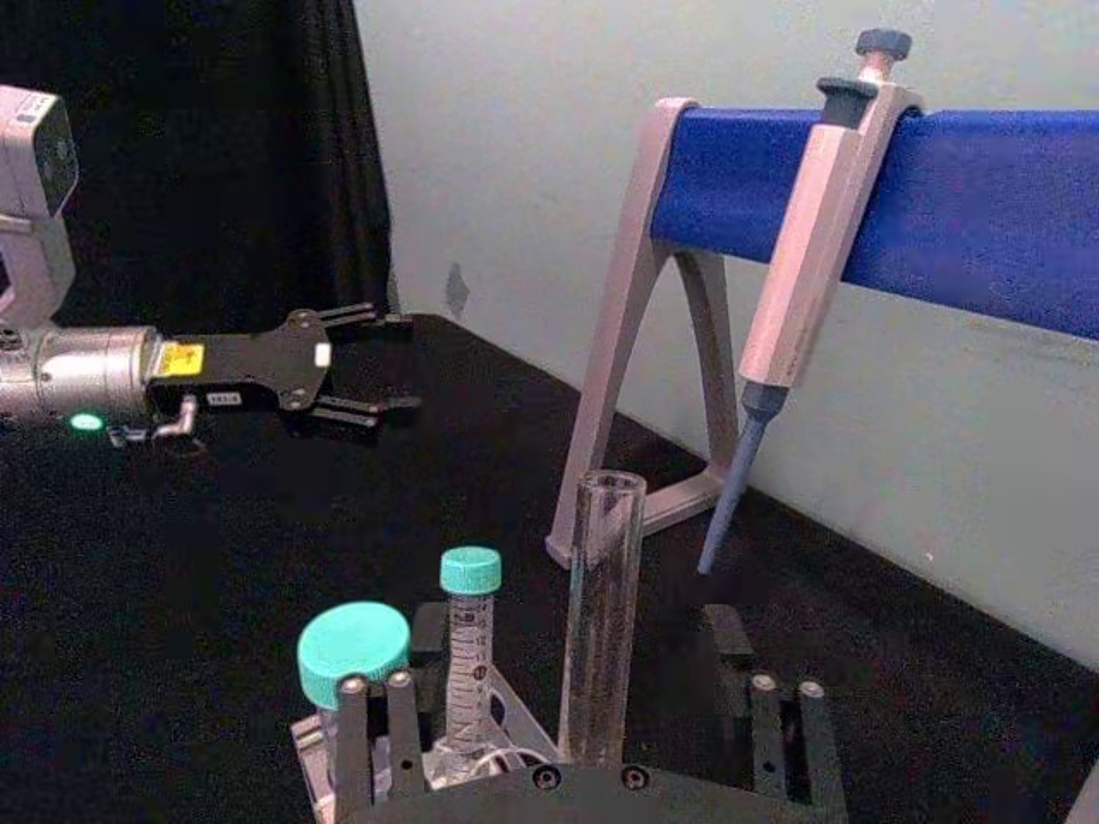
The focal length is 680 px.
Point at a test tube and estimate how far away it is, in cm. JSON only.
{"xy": [600, 605], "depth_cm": 17.5}
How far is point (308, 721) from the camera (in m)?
0.238
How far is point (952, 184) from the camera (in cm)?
24.2
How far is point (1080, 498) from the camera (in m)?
0.337
